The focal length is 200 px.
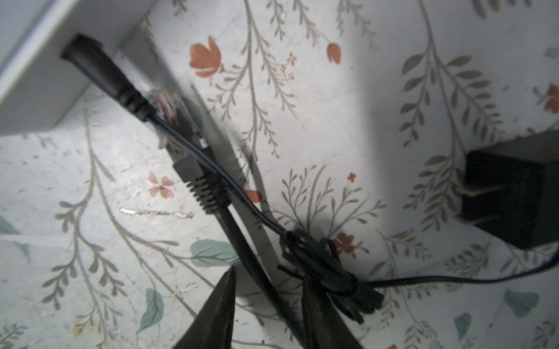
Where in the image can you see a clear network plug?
(187, 129)

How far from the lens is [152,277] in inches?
3.60

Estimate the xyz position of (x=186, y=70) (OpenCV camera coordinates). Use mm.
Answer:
(-29, -33, 70)

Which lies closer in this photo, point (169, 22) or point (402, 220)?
point (169, 22)

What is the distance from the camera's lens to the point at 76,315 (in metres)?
0.09

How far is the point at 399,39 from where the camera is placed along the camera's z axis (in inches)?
2.93

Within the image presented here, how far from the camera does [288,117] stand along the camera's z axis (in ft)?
0.26

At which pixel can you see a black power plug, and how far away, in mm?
(100, 72), 53 mm

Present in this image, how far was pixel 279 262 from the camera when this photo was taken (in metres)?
0.10

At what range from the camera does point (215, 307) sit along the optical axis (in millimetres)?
69

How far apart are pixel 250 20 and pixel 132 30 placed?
39mm

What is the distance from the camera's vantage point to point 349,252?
99 mm

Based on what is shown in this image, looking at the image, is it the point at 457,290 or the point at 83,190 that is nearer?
the point at 83,190

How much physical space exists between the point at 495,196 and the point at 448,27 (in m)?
0.07

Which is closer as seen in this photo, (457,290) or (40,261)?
(40,261)

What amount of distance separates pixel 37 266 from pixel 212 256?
0.242 ft

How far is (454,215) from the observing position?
9.9cm

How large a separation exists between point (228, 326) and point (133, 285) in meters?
0.06

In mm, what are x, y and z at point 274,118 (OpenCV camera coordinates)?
(2, -19, 78)
